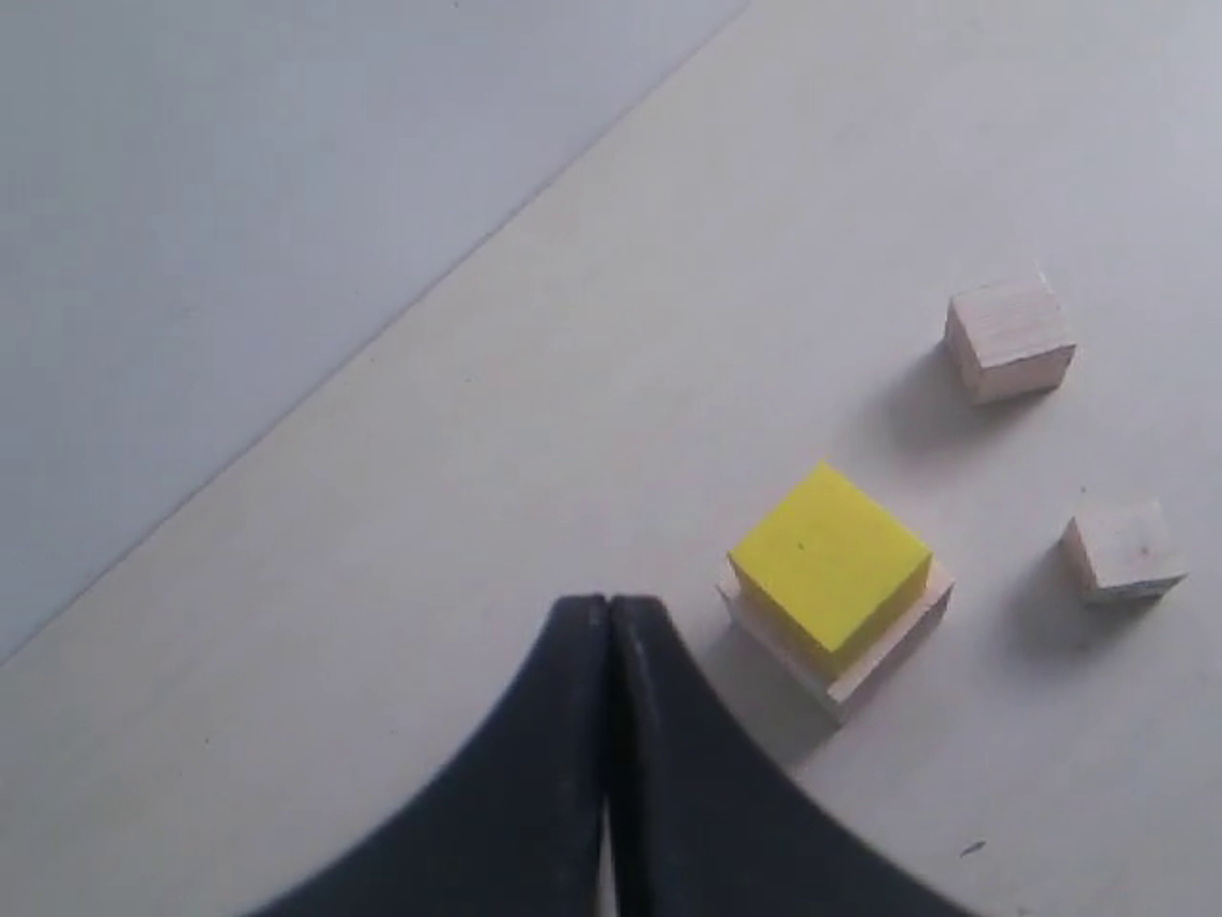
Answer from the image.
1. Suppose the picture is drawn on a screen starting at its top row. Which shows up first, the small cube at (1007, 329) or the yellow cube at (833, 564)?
The small cube.
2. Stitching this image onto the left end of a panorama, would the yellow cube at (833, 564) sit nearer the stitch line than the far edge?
Yes.
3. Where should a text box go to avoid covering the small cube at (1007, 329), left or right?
Left.
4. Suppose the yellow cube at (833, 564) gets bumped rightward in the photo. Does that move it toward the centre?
No.
